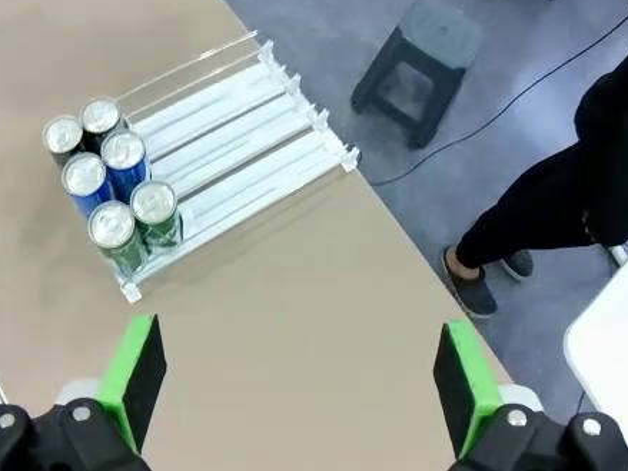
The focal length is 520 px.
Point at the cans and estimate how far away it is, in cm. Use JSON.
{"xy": [106, 189], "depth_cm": 57.7}
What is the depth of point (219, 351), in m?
0.636
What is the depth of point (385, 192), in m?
1.773
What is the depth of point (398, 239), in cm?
72.7
